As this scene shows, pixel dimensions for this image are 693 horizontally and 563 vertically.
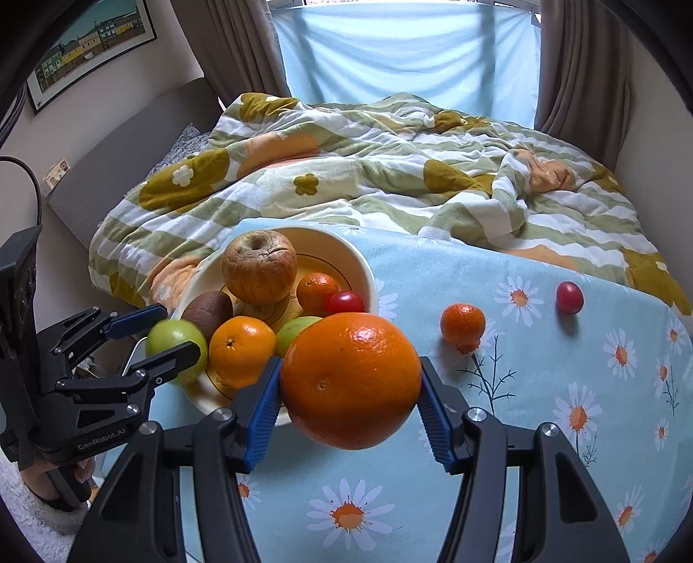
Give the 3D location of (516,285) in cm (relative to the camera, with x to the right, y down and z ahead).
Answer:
(17.0, -1.1, 22.9)

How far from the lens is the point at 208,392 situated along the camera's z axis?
200 millimetres

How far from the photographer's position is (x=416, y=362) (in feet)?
0.317

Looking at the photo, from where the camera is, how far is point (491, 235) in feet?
1.481

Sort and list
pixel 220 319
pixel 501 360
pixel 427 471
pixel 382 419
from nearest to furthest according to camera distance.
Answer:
pixel 382 419
pixel 427 471
pixel 501 360
pixel 220 319

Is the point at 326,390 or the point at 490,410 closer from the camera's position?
the point at 326,390

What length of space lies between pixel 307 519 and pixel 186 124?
1.570 m

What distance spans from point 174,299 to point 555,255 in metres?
0.869

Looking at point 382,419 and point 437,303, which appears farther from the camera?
point 437,303

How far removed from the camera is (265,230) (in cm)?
23.8

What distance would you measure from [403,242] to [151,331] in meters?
0.259

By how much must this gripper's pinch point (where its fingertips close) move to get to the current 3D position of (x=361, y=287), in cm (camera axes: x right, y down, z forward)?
(1.1, -4.4, 9.7)

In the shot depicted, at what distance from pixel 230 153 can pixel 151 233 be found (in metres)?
0.351

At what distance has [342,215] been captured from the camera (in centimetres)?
57.4

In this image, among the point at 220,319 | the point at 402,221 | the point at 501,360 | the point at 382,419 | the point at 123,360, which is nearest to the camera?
the point at 382,419

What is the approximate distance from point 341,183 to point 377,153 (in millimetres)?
175

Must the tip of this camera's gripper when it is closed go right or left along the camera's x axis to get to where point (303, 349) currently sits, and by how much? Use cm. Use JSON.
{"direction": "left", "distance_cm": 1.8}

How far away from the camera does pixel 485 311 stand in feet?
0.728

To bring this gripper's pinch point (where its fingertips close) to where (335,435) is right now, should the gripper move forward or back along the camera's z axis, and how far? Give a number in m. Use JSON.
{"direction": "back", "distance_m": 0.042}

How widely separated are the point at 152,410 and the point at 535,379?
379 millimetres

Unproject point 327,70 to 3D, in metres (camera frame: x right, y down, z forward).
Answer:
(-0.108, -1.205, 1.040)

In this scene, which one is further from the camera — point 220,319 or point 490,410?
point 220,319

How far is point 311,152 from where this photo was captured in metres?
0.738

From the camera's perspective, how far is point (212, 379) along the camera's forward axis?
0.714 ft

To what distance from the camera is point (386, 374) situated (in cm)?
8.7

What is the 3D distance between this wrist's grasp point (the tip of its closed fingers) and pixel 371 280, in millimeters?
100

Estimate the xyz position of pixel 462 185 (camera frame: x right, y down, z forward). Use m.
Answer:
(0.271, -0.260, 0.546)
